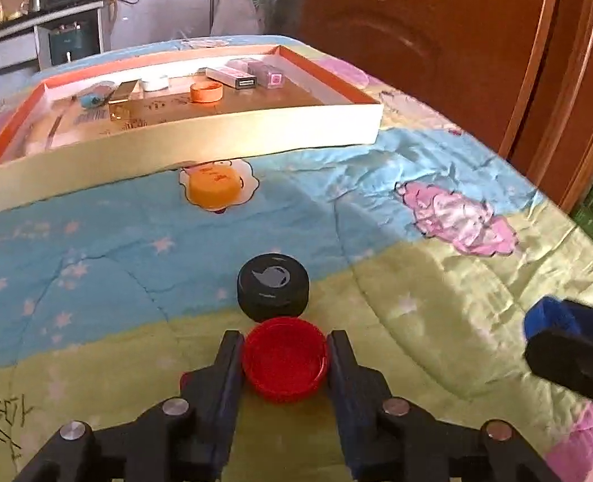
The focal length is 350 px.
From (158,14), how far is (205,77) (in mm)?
1811

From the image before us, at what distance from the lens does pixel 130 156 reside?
19.4cm

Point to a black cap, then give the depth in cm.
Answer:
(273,291), 13.4 cm

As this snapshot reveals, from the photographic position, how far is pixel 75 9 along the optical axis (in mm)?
1041

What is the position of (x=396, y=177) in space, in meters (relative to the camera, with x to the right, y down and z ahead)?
(0.068, -0.044, 0.226)

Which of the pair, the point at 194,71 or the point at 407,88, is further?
the point at 407,88

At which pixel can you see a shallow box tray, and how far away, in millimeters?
(190, 145), 208 millimeters

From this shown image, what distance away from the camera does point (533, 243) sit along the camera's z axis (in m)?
0.196

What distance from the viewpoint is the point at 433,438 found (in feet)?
0.213

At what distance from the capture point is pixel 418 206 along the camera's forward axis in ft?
0.678

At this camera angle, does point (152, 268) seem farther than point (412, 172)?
No

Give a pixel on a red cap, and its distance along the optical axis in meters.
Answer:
(284,365), 0.113 meters

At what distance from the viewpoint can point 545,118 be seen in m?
0.458

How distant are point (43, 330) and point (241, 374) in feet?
0.314

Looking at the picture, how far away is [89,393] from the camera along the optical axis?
0.338 feet

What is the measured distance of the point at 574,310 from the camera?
10.9cm

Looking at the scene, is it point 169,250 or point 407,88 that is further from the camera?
point 407,88

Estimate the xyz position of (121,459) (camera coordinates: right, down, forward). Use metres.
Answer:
(-0.040, 0.050, 0.060)

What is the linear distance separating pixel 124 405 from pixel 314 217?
0.132 meters

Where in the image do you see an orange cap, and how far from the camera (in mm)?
[214,188], 184 mm

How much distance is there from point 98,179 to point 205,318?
12.9 cm
